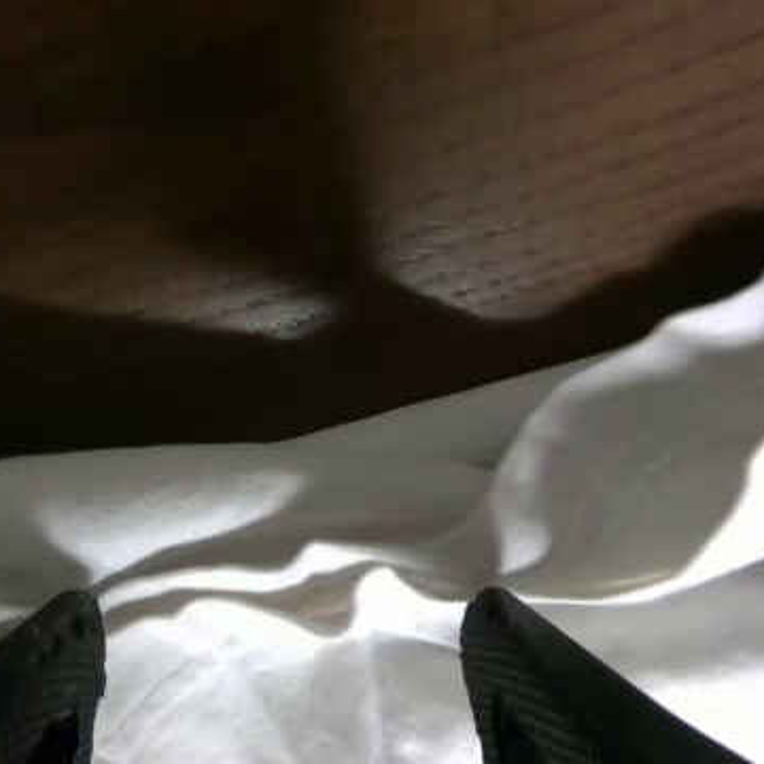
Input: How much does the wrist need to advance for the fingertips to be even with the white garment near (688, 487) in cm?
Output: 1.4 cm
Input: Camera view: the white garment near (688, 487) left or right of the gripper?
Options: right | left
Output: right
